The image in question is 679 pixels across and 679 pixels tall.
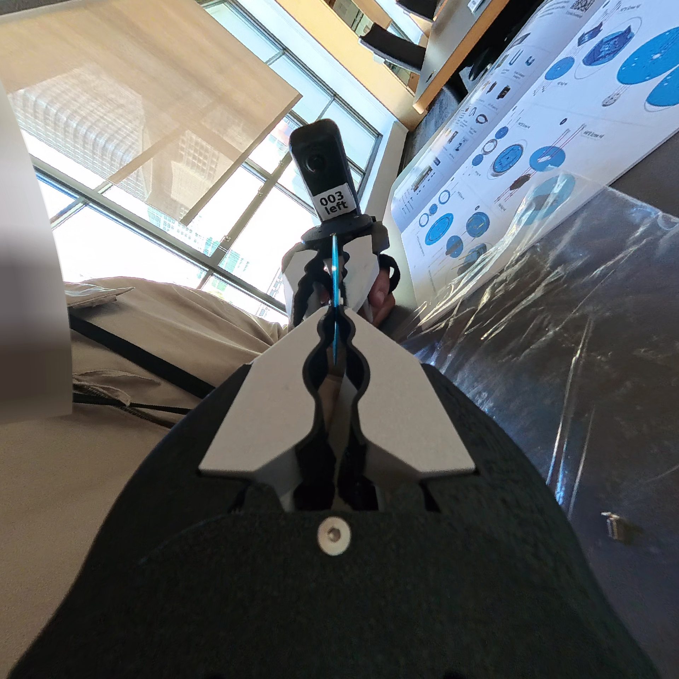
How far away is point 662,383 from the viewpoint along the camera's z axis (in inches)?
4.20

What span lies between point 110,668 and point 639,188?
0.25 meters

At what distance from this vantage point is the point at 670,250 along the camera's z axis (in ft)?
0.41

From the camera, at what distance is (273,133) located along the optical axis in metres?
2.95

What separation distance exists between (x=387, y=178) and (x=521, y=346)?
3.80 m

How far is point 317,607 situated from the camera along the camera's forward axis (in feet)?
0.14

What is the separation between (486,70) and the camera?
1019 mm

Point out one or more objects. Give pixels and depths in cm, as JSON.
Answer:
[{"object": "disc", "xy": [335, 294], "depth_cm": 15.0}]

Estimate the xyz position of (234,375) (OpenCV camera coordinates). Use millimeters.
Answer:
(-34, 12, 91)

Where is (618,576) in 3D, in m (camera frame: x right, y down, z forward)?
(0.092, 0.078, 0.094)

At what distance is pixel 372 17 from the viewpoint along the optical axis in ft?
12.72

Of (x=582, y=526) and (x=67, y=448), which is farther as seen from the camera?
(x=67, y=448)

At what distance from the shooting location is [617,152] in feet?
0.56

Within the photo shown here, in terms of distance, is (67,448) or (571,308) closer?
(571,308)

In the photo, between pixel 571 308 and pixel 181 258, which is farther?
pixel 181 258

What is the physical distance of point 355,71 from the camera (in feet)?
12.10

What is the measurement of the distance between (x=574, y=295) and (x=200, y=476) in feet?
0.61

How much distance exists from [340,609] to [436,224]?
351 millimetres
